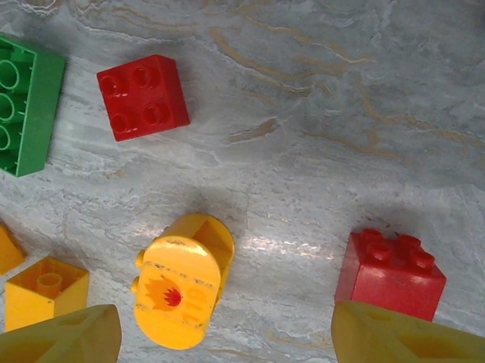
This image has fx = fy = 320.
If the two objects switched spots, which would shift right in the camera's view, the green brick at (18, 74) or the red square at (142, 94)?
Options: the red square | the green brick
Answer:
the green brick
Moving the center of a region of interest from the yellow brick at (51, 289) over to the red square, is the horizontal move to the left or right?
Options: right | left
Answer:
right
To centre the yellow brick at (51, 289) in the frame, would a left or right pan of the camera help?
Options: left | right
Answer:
left
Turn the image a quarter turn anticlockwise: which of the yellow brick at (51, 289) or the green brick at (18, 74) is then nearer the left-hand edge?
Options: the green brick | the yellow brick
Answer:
the green brick
